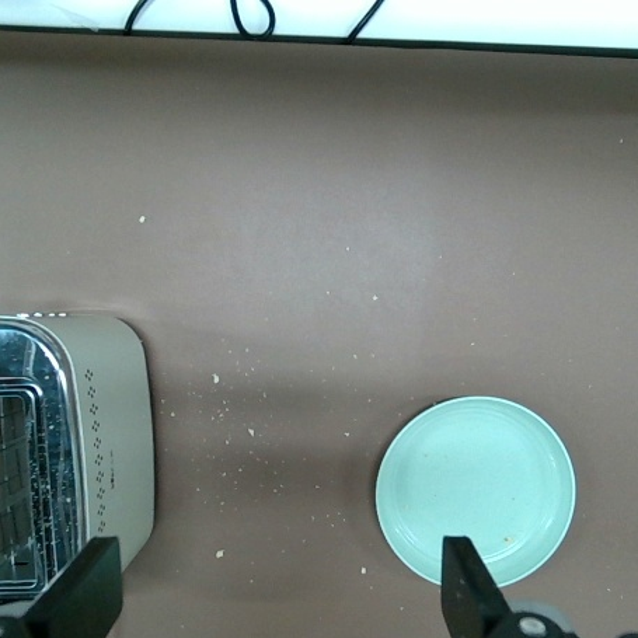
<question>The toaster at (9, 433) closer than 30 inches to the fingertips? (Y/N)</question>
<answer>Y</answer>
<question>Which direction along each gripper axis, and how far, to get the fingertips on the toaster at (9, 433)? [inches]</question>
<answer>8.7 inches left, 1.1 inches down, 9.4 inches forward.</answer>
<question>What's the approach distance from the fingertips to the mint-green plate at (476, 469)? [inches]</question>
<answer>Approx. 15.1 inches.</answer>
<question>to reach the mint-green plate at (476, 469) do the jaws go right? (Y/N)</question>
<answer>Y</answer>
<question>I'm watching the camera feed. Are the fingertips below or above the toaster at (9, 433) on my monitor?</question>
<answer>Below.</answer>
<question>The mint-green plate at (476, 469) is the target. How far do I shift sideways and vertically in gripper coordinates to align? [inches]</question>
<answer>6.8 inches right, 4.0 inches down.</answer>
